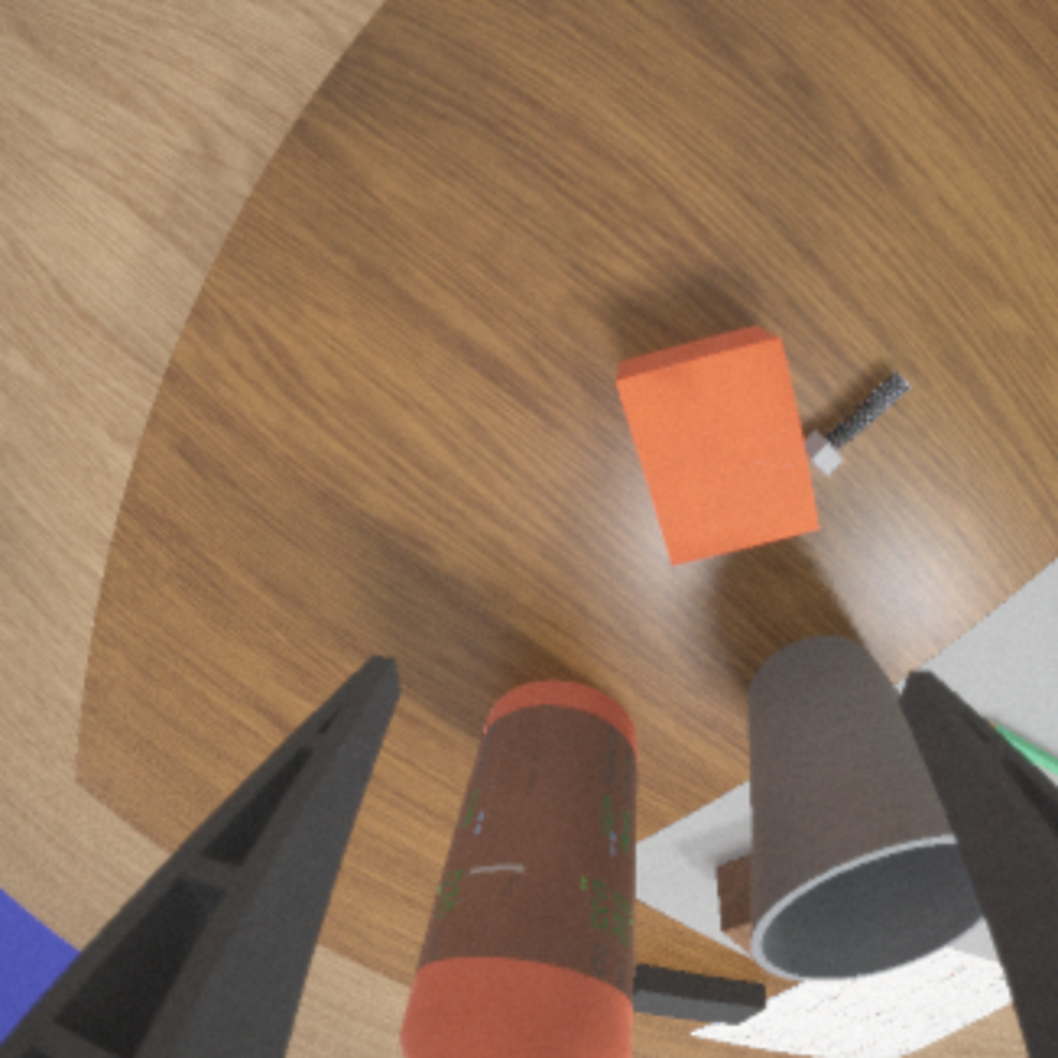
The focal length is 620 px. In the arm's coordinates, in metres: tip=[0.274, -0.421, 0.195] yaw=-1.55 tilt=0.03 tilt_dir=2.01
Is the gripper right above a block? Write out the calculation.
Block: pixel (718, 442)
Going straight down, the gripper lands at: (650, 482)
Gap right in the image ≈ 0.015 m
Gap up in the image ≈ 0.024 m
Image right, in the arm's axes = (cos(yaw), sin(yaw)) = (cos(-1.55), sin(-1.55)) = (0.021, -1.000)
Image up, in the arm's axes = (-sin(yaw), cos(yaw)) = (1.000, 0.021)
Move = gap right × image right + gap up × image up = 0.015 × (0.021, -1.000) + 0.024 × (1.000, 0.021) = (0.024, -0.014) m
Target = tip + move = (0.274, -0.421) + (0.024, -0.014) = (0.298, -0.435) m
Distance to move = √(0.024² + (-0.014)²) = 0.028 m
Lined up (within 0.02 m)? 0.028 ≥ 0.02, so no
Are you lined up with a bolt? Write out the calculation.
Bolt: pixel (855, 423)
Going straight down, the gripper lands at: (650, 482)
Gap right in the image ≈ 0.063 m
Gap up in the image ≈ 0.027 m
Image right, in the arm's axes = (cos(yaw), sin(yaw)) = (cos(-1.55), sin(-1.55)) = (0.021, -1.000)
Image up, in the arm's axes = (-sin(yaw), cos(yaw)) = (1.000, 0.021)
Move = gap right × image right + gap up × image up = 0.063 × (0.021, -1.000) + 0.027 × (1.000, 0.021) = (0.028, -0.062) m
Target = tip + move = (0.274, -0.421) + (0.028, -0.062) = (0.302, -0.483) m
Distance to move = √(0.028² + (-0.062)²) = 0.068 m
Lined up (within 0.02 m)? 0.068 ≥ 0.02, so no
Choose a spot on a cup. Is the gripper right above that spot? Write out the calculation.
Cup: pixel (842, 816)
Going straight down, the gripper lands at: (650, 482)
Gap right in the image ≈ 0.052 m
Gap up in the image ≈ -0.053 m
Image right, in the arm's axes = (cos(yaw), sin(yaw)) = (cos(-1.55), sin(-1.55)) = (0.021, -1.000)
Image up, in the arm's axes = (-sin(yaw), cos(yaw)) = (1.000, 0.021)
Move = gap right × image right + gap up × image up = 0.052 × (0.021, -1.000) + (-0.053) × (1.000, 0.021) = (-0.052, -0.053) m
Target = tip + move = (0.274, -0.421) + (-0.052, -0.053) = (0.222, -0.474) m
Distance to move = √((-0.052)² + (-0.053)²) = 0.074 m
Lined up (within 0.02 m)? 0.074 ≥ 0.02, so no
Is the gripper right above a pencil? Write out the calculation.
Pencil: pixel (1043, 757)
Going straight down, the gripper lands at: (650, 482)
Gap right in the image ≈ 0.206 m
Gap up in the image ≈ -0.123 m
Image right, in the arm's axes = (cos(yaw), sin(yaw)) = (cos(-1.55), sin(-1.55)) = (0.021, -1.000)
Image up, in the arm's axes = (-sin(yaw), cos(yaw)) = (1.000, 0.021)
Move = gap right × image right + gap up × image up = 0.206 × (0.021, -1.000) + (-0.123) × (1.000, 0.021) = (-0.119, -0.209) m
Target = tip + move = (0.274, -0.421) + (-0.119, -0.209) = (0.155, -0.630) m
Distance to move = √((-0.119)² + (-0.209)²) = 0.241 m
Lined up (within 0.02 m)? 0.241 ≥ 0.02, so no
